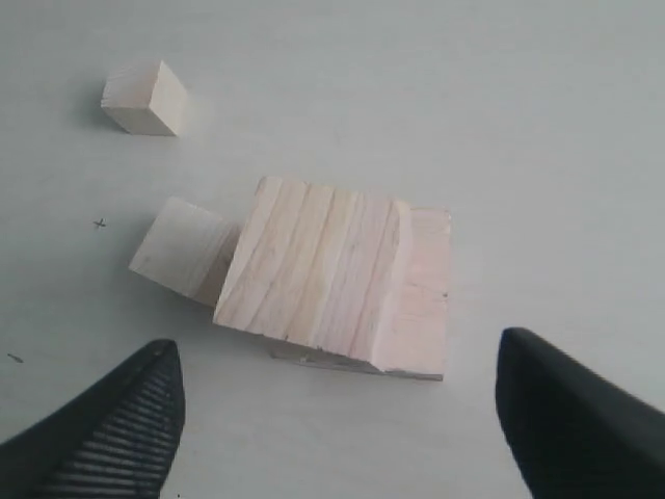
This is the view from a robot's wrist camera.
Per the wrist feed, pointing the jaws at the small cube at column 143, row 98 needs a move up.
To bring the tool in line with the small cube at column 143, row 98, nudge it left.
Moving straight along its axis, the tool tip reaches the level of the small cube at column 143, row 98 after 262 mm.
